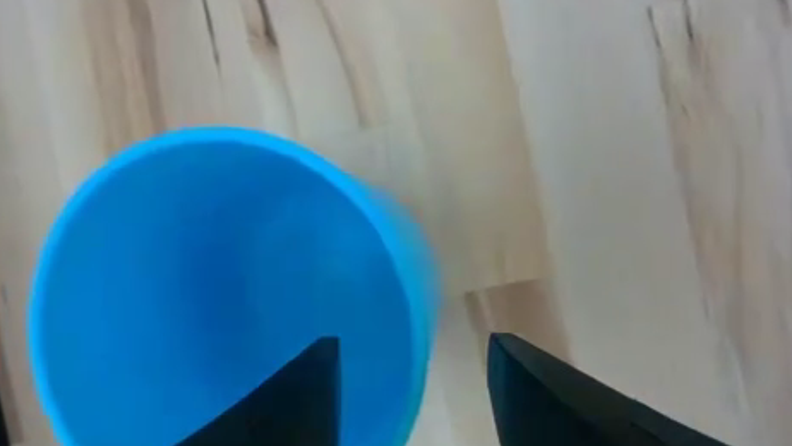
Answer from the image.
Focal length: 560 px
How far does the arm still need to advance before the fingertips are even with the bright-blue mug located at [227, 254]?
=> roughly 69 millimetres
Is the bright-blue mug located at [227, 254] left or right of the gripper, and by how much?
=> left by 53 millimetres
